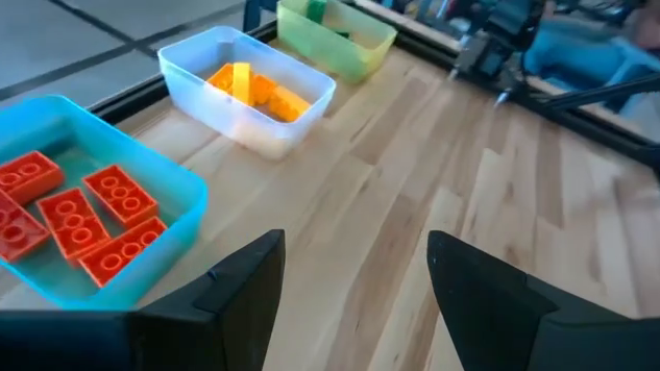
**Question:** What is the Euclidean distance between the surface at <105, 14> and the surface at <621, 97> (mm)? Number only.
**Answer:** 2601

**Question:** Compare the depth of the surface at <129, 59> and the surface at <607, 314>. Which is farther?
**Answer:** surface at <129, 59>

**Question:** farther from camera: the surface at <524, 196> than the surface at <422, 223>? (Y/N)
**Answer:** Y

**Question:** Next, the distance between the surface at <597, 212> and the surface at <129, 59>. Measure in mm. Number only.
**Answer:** 2161

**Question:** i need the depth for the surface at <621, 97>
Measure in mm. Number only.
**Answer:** 581

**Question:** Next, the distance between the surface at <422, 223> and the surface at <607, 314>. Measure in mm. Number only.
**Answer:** 343

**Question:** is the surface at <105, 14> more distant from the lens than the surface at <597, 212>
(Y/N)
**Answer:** Y

